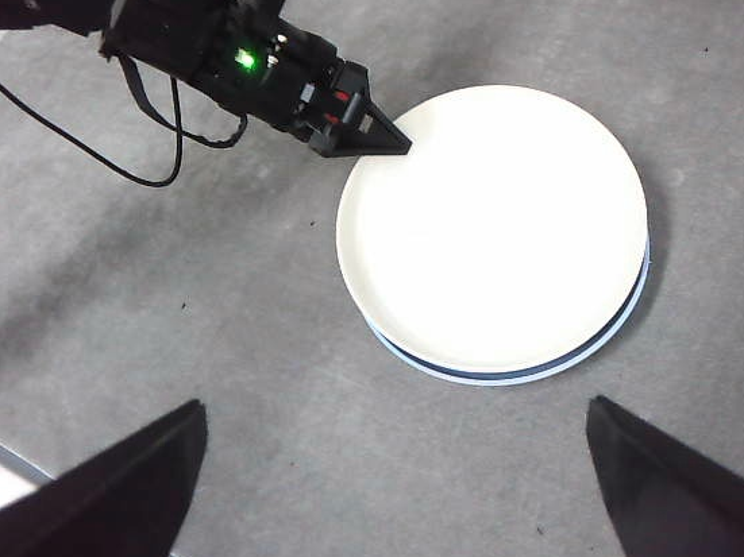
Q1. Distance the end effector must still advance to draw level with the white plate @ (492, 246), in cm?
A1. 29.4

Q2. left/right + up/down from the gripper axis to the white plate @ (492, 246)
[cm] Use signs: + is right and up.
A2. [+6.5, -6.3]

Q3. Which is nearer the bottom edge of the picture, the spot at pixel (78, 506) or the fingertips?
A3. the spot at pixel (78, 506)

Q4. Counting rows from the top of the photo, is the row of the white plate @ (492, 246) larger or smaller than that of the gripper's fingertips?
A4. smaller

